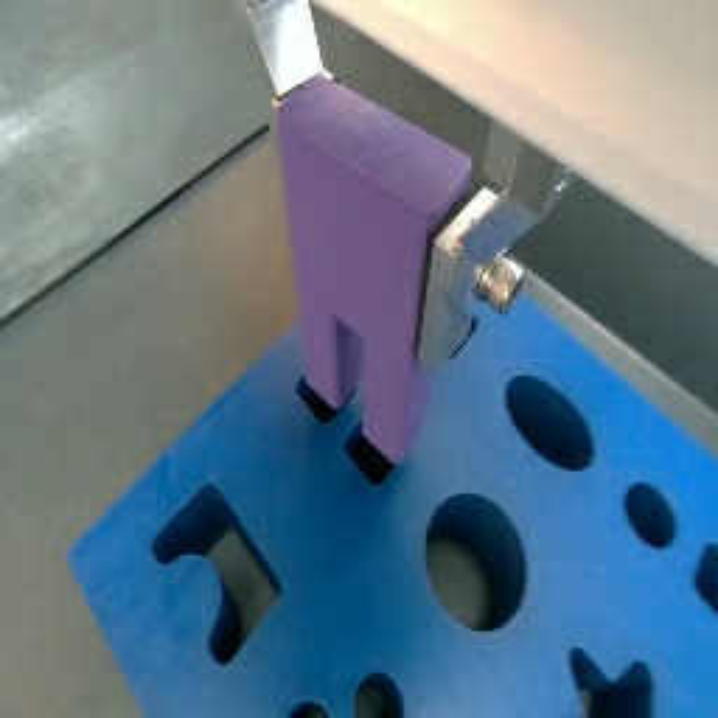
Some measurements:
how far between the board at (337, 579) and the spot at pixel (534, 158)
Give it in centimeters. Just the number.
14
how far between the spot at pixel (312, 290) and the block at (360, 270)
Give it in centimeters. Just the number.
3
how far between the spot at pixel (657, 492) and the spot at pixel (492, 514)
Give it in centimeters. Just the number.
8
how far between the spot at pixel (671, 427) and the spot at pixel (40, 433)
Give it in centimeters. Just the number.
34
